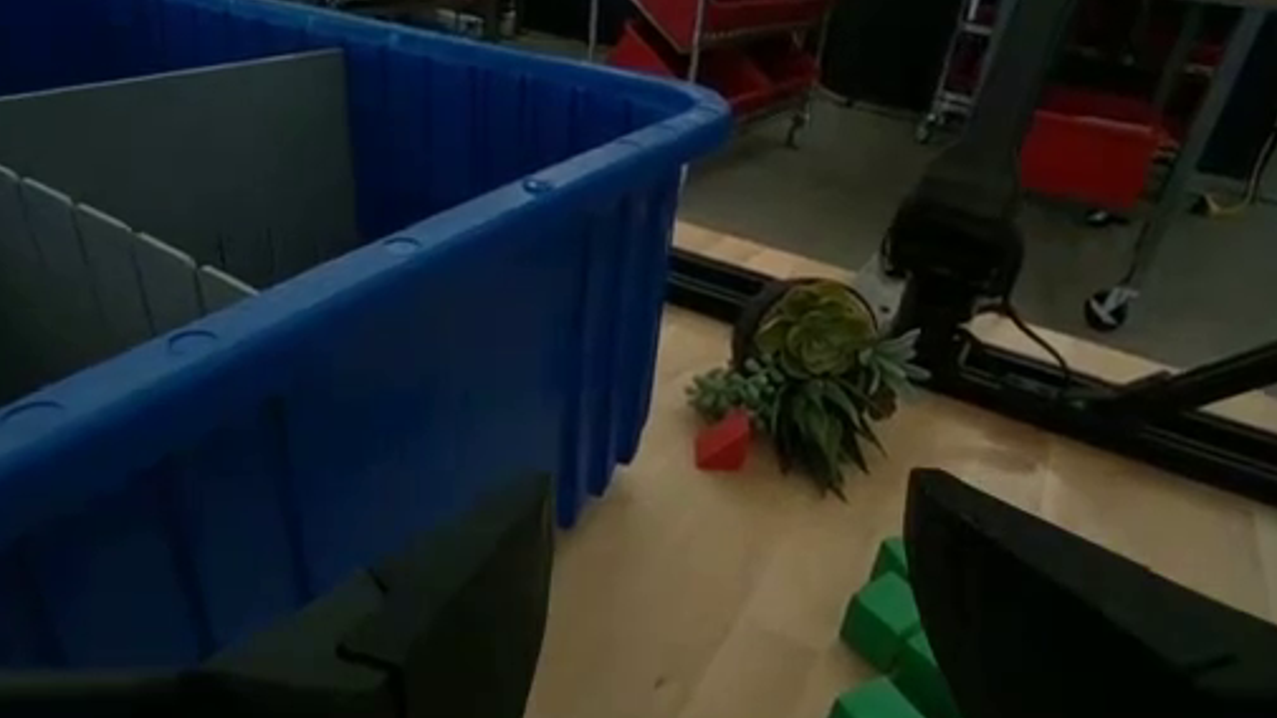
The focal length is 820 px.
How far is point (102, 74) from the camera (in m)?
0.57
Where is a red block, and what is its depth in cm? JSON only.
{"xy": [727, 436], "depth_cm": 51.8}
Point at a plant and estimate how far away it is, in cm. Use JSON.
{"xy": [818, 383], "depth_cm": 51.9}
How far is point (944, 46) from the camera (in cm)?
381.8
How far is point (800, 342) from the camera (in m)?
0.52
